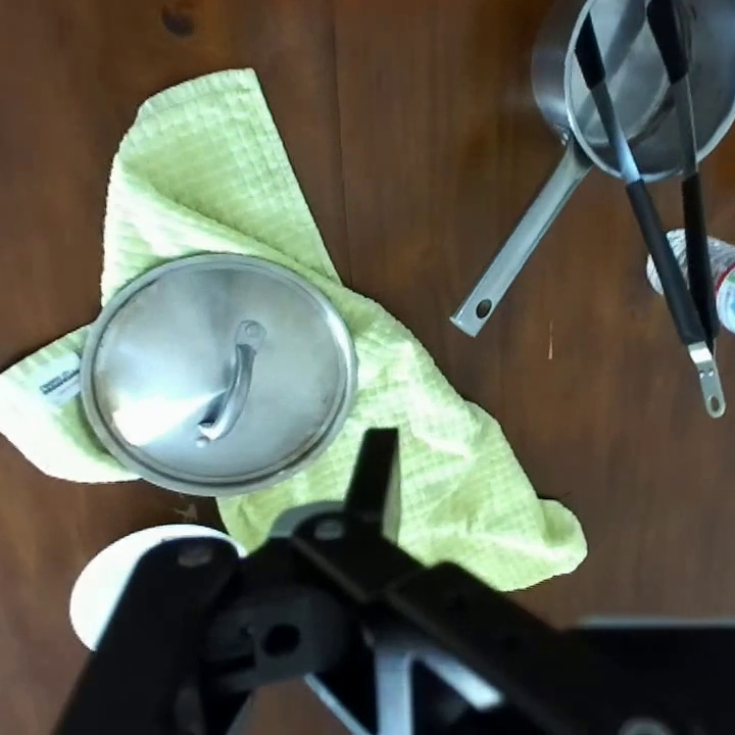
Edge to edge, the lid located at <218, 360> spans 18.8 cm.
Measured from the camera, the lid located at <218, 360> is 53.7 cm away.
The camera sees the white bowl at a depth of 57.4 cm.
